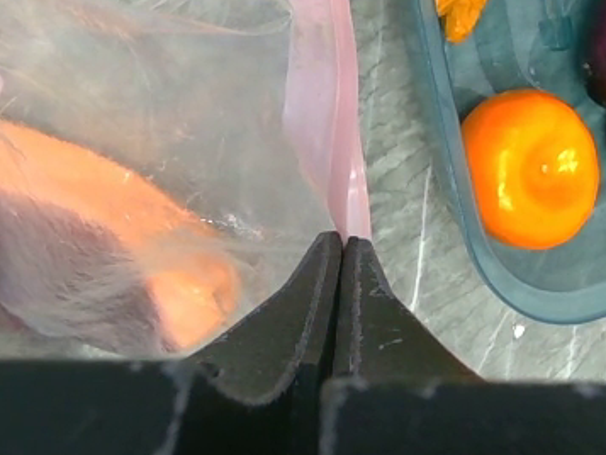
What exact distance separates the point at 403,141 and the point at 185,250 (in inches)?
5.57

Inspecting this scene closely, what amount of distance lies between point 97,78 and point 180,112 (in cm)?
4.0

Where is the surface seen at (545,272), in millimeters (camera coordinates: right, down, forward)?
(156, 29, 416)

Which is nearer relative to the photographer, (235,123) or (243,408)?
(243,408)

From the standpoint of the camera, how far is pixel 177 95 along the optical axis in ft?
1.050

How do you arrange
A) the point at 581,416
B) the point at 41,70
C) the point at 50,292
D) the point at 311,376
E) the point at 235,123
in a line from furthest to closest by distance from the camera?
1. the point at 235,123
2. the point at 41,70
3. the point at 50,292
4. the point at 311,376
5. the point at 581,416

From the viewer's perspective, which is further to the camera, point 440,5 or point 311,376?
point 440,5

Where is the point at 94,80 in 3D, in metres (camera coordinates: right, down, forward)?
(-0.094, -0.067, 0.308)

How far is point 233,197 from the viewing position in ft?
1.045

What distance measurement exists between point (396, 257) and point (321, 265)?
0.855 feet

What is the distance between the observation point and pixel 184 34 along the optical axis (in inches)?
12.40

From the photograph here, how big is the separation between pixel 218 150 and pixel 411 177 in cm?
11.2

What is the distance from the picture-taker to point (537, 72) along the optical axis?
14.97 inches

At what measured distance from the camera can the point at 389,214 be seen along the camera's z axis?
1.217 ft

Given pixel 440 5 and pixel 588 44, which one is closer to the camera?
pixel 440 5

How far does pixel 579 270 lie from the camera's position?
42.5cm

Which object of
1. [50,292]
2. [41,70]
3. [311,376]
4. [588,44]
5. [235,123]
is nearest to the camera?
[311,376]

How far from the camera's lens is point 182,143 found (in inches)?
12.61

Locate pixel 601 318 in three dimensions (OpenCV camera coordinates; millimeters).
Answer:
(204, 62, 441)

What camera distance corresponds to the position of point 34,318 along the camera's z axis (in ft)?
0.911

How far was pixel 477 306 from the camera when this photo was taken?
1.327 feet

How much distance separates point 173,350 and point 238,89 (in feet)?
0.423

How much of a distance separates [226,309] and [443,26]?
180mm
